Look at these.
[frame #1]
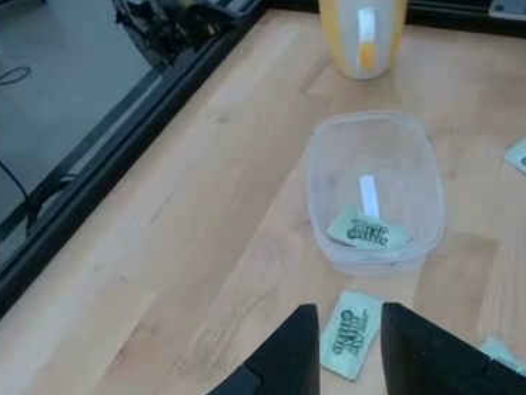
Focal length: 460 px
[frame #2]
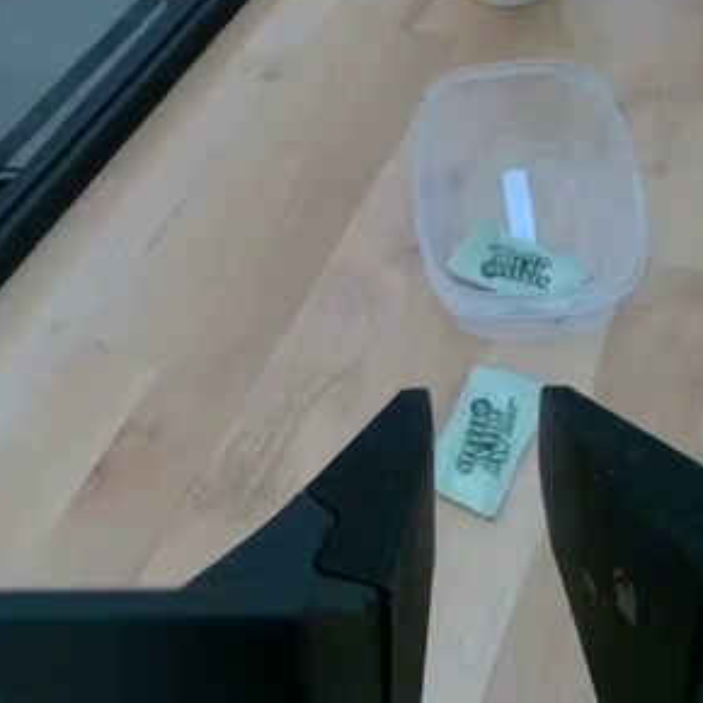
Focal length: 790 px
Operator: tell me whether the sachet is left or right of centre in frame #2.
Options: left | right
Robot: right
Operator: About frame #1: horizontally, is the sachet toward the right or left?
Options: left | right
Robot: right
